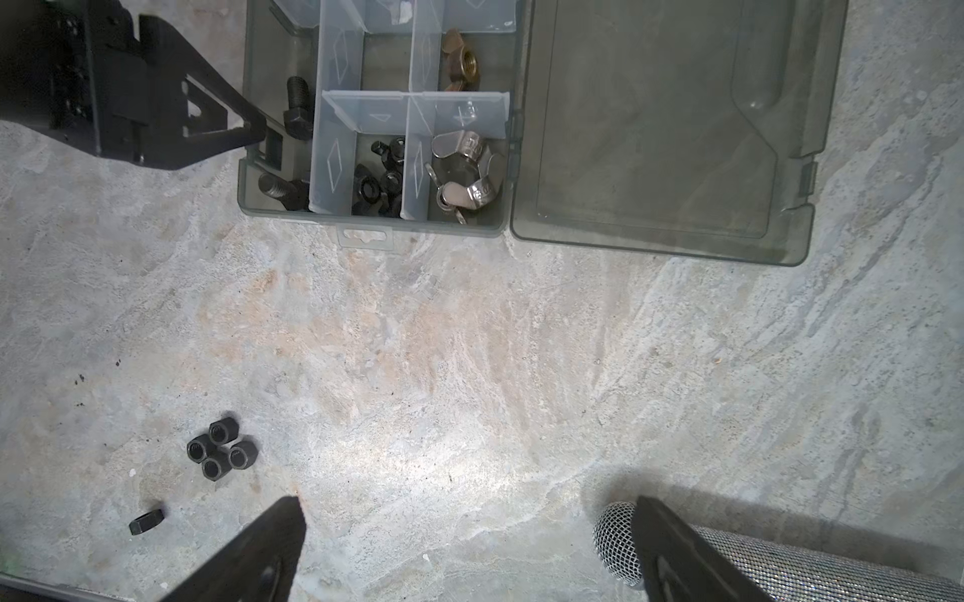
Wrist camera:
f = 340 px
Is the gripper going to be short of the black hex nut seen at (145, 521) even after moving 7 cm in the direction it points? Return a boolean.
true
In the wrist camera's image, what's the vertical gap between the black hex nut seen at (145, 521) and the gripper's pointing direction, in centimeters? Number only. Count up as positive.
-21.2
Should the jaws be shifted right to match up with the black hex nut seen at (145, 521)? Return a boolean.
false
